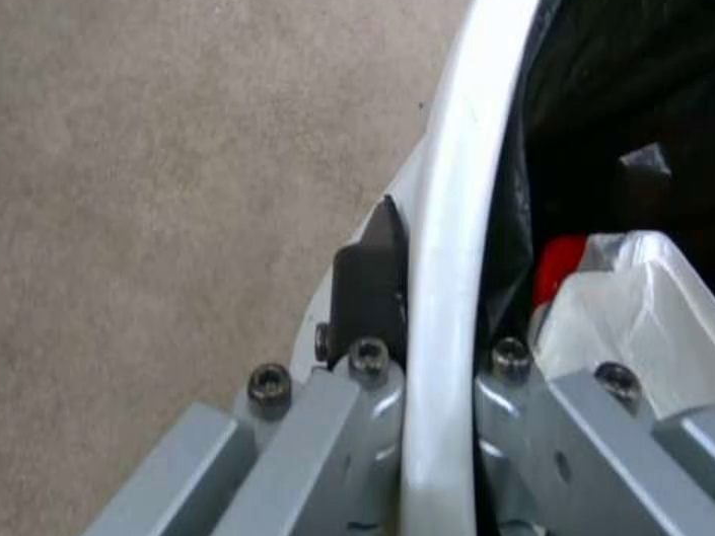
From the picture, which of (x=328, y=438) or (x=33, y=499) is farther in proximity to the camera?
(x=33, y=499)

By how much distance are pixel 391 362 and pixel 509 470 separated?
0.092 feet

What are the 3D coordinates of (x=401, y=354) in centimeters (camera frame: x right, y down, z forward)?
(0.9, 1.4, 10.6)

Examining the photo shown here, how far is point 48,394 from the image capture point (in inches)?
14.73

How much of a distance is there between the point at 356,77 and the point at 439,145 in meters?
0.539

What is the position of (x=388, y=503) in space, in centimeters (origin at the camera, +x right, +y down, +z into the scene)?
(0.6, 3.6, 10.3)

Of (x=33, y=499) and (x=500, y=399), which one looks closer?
(x=500, y=399)

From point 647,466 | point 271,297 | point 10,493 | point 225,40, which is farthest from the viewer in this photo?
point 225,40

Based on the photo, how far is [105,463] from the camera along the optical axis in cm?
36.8

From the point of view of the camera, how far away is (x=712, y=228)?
0.196 m

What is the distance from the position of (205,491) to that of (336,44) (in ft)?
1.995

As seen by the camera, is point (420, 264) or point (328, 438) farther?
point (420, 264)

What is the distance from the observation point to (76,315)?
40.1 centimetres

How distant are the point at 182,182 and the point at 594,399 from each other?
45.6cm

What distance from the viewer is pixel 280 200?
0.511 meters

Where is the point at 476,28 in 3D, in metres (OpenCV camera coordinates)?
(0.026, -0.040, 0.109)

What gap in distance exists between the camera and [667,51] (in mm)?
159

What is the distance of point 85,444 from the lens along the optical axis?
1.210 ft

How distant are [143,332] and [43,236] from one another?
0.107 metres

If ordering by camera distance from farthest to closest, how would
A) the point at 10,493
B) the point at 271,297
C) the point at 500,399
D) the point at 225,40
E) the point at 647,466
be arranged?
the point at 225,40
the point at 271,297
the point at 10,493
the point at 500,399
the point at 647,466

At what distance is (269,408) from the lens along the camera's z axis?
3.73 inches

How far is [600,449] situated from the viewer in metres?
0.076
